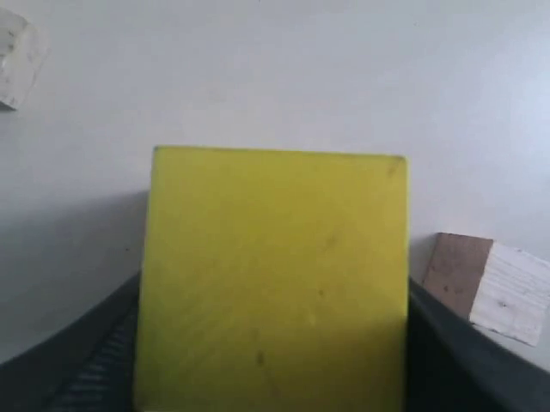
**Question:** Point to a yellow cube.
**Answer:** (272, 280)

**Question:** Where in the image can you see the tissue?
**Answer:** can't see any tissue

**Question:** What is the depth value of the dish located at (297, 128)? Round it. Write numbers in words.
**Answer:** no dish in this image

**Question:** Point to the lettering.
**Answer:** can't see any lettering

